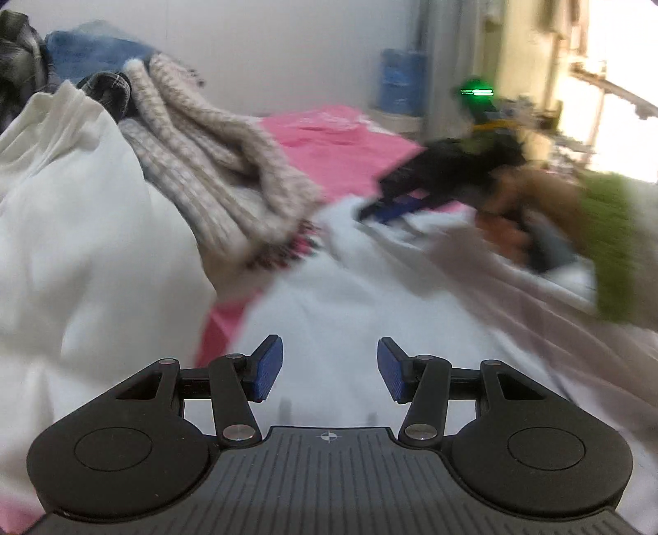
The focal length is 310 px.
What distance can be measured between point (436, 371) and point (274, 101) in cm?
159.1

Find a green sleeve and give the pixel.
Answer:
[613,247]

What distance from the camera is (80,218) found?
130 mm

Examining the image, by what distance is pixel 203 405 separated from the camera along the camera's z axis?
0.201 meters

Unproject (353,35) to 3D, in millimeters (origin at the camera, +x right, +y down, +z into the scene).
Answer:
(104, -1208, 1227)

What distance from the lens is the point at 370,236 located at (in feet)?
1.172

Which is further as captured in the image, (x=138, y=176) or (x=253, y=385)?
(x=138, y=176)

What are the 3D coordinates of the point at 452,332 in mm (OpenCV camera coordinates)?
(108, 56, 258)

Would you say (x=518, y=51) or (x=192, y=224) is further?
(x=518, y=51)

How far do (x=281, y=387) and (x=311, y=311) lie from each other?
7.6cm

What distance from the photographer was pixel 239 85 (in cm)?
125.3

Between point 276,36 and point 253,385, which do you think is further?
point 276,36

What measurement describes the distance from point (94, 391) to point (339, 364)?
17.9 centimetres

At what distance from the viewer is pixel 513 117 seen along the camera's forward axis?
1368 mm

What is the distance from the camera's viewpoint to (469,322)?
26.6 centimetres

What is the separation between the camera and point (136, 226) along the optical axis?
5.89 inches

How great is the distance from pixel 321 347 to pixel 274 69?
1484mm

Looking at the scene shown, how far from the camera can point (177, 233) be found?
0.170m
